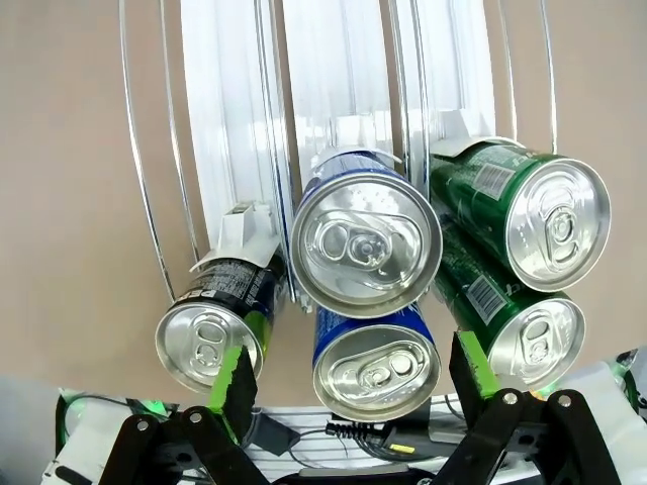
<question>Which is nearest the camera out of the dark Pepsi can seen at (x=207, y=344) and the point at (x=309, y=226)?</question>
<answer>The point at (x=309, y=226).</answer>
<question>Please compare the point at (x=451, y=241) and the point at (x=125, y=224) and say which is nearer to the camera.</question>
<answer>The point at (x=451, y=241).</answer>
<question>From the camera, how far is the point at (x=302, y=237)?</question>
<answer>12.3 centimeters.</answer>
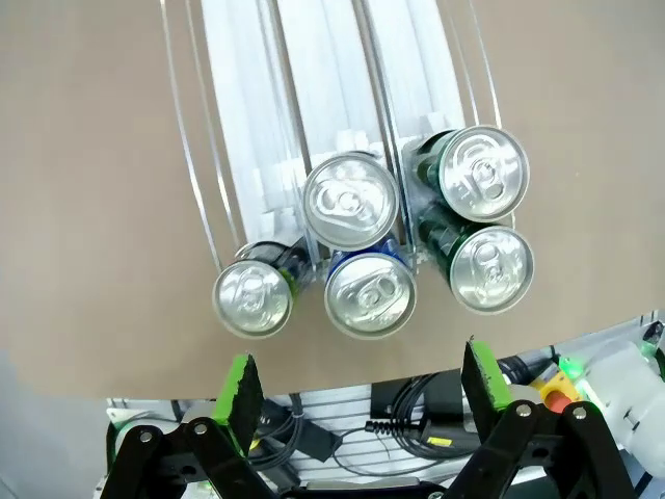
<question>Please compare the point at (x=368, y=21) and the blue can seen at (x=371, y=294) and say which is nearer to the camera.</question>
<answer>The blue can seen at (x=371, y=294).</answer>
<question>From the camera, how far is the black Pepsi can seen at (x=255, y=297)?</question>
<answer>23.2 centimeters.</answer>
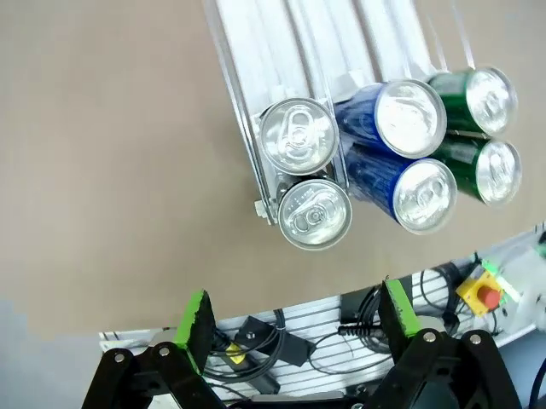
<question>Please compare the point at (x=278, y=112) and the red emergency-stop button seen at (x=479, y=295) and say which is nearer to the camera.</question>
<answer>The point at (x=278, y=112).</answer>
<question>From the camera, how far is the point at (x=216, y=338)?</question>
<answer>55.6 centimeters.</answer>
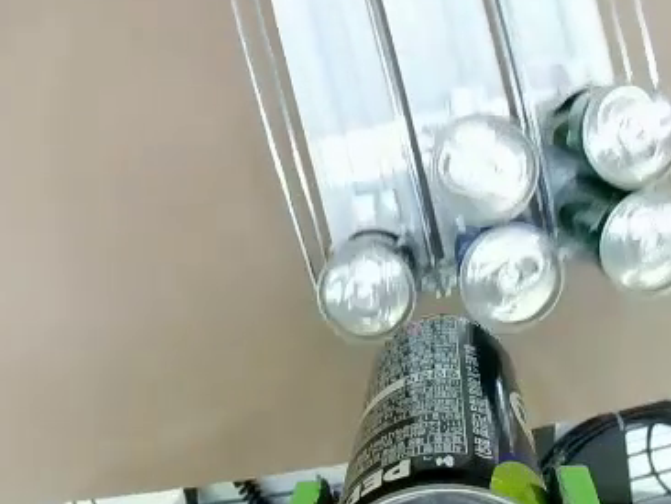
<question>Please compare the point at (x=598, y=431) and the point at (x=32, y=158) and say which is nearer to the camera.</question>
<answer>The point at (x=32, y=158).</answer>
<question>From the camera, how far is the point at (x=217, y=19)?</question>
<answer>45.6 centimeters.</answer>
